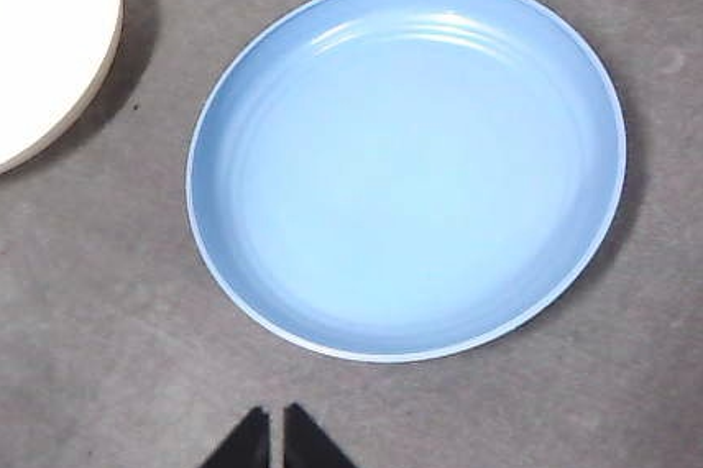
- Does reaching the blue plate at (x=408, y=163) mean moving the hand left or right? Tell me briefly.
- To line up with the blue plate at (x=408, y=163), the gripper must shift right.
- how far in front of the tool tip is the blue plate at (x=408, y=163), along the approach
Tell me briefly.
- The gripper's remaining advance to be level with the blue plate at (x=408, y=163) is 24.8 centimeters.
